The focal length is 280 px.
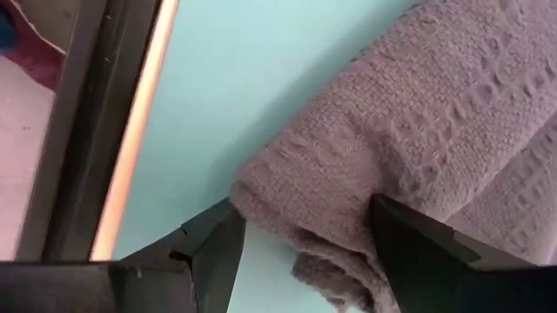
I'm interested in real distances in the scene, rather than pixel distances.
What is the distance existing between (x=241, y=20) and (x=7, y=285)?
0.085 m

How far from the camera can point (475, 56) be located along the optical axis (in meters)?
0.100

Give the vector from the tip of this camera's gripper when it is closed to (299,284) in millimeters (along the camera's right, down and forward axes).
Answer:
(-3, 36, 9)

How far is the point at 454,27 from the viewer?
0.098 meters

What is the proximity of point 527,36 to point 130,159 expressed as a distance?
149 millimetres

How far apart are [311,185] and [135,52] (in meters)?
0.068

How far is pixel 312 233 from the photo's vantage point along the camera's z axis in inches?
3.78

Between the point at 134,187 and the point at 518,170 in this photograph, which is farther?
the point at 518,170

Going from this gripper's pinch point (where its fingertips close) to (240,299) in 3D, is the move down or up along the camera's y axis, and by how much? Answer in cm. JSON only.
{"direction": "down", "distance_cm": 3.9}

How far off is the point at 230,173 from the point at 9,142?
0.801m

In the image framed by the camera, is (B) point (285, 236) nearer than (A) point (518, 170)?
Yes

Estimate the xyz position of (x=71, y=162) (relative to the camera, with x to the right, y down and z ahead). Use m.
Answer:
(-0.064, 0.002, 0.085)

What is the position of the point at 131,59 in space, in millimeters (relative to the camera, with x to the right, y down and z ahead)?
(-45, -30, 83)

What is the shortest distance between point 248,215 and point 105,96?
0.057 meters

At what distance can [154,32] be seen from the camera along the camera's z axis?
0.084 metres

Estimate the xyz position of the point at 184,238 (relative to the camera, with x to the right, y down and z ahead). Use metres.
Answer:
(-0.023, 0.019, 0.066)

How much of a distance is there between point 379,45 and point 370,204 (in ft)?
0.189

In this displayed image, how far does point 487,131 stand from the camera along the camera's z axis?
0.102m

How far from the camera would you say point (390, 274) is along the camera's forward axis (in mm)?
87

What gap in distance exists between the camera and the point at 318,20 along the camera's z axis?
0.322 feet

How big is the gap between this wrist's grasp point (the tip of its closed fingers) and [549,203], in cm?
10.8

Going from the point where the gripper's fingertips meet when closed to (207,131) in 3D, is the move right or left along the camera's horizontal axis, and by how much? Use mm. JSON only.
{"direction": "left", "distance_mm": 36}

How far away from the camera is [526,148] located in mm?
119

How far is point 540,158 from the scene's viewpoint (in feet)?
0.394
